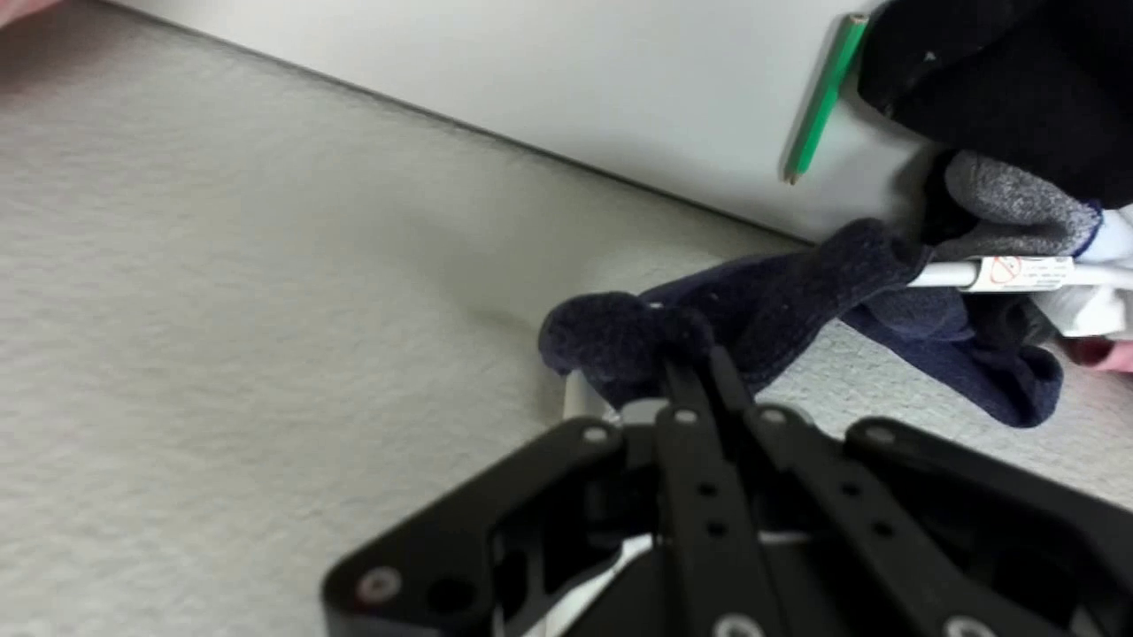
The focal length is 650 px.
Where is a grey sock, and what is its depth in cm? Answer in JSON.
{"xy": [1036, 222], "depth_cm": 25.8}
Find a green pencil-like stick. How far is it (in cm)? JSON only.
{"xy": [851, 27], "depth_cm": 24.8}
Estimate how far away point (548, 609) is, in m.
0.112
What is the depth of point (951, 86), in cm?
24.8
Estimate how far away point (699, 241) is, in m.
0.316
